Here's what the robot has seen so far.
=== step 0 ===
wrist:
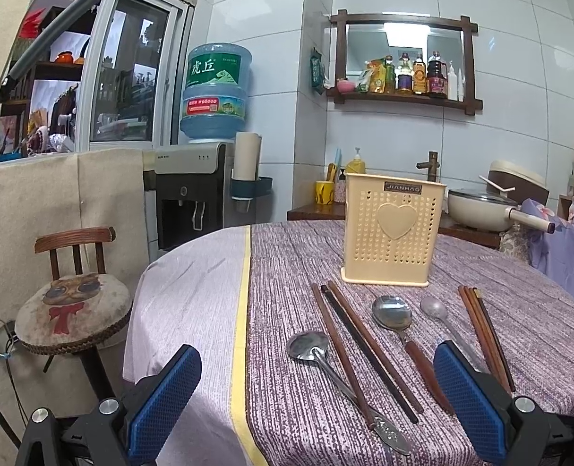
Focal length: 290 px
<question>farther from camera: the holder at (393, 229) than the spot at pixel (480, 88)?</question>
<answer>No</answer>
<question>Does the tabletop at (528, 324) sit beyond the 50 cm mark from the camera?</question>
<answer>No</answer>
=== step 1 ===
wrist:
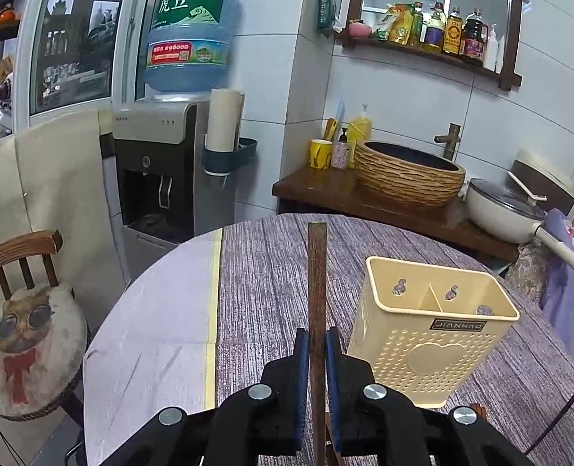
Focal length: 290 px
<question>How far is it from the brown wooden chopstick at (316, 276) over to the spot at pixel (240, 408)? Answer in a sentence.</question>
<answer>My estimate is 6 cm.</answer>
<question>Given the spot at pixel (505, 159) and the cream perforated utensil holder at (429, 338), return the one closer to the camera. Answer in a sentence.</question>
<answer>The cream perforated utensil holder at (429, 338) is closest.</answer>
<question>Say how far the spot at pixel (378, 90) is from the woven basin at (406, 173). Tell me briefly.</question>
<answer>Estimated: 52 cm.</answer>
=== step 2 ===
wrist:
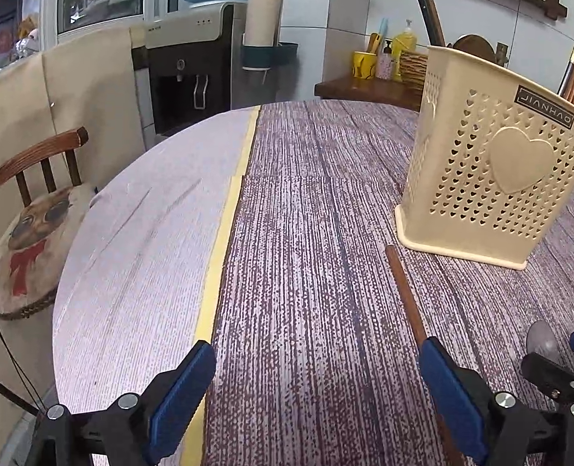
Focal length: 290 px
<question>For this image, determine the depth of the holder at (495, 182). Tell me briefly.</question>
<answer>About 16 cm.</answer>
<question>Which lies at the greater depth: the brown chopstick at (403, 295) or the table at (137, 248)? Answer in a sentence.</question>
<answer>The table is the farther one.</answer>
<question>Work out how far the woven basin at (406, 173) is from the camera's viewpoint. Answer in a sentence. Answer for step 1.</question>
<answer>The woven basin at (406, 173) sits about 75 cm away.</answer>
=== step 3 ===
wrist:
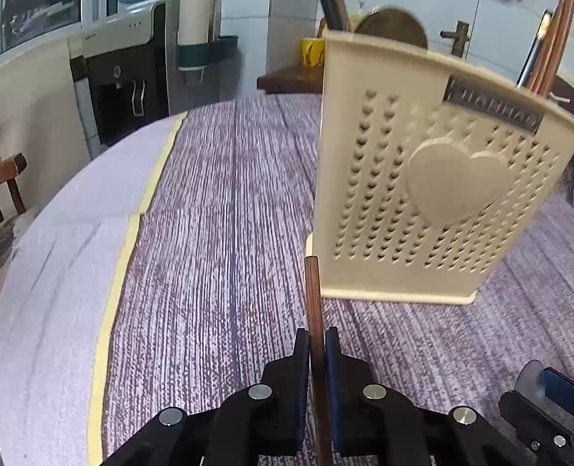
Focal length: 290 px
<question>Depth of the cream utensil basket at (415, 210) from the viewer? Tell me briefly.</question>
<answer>13 cm, roughly.</answer>
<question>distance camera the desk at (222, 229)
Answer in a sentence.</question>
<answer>I'd say 23 cm.</answer>
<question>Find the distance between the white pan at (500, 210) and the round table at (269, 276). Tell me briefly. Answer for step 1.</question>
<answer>Somewhere around 66 cm.</answer>
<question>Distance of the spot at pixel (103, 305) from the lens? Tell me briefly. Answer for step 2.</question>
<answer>Somewhere near 17 cm.</answer>
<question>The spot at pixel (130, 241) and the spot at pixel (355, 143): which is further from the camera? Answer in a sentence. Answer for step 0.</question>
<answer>It's the spot at pixel (355, 143).</answer>
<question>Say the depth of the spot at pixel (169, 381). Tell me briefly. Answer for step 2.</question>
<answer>Roughly 8 cm from the viewpoint.</answer>
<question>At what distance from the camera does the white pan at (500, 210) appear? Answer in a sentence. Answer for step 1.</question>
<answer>That's 65 cm.</answer>
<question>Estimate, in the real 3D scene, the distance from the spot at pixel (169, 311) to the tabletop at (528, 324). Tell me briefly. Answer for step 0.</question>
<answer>Around 45 cm.</answer>
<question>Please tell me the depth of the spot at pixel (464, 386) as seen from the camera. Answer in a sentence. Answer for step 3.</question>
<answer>I'd say 14 cm.</answer>
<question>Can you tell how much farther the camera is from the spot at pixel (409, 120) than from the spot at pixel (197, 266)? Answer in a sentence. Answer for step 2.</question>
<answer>That's about 31 cm.</answer>
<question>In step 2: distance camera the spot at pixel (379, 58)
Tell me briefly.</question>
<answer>Looks like 90 cm.</answer>
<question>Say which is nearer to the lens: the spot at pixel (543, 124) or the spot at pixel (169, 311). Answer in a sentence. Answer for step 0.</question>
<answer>The nearer one is the spot at pixel (169, 311).</answer>
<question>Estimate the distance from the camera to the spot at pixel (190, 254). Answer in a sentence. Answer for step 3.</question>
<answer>That's 21 cm.</answer>
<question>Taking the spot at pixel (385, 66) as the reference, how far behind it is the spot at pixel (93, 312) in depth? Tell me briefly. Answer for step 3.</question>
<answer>By about 8 cm.</answer>
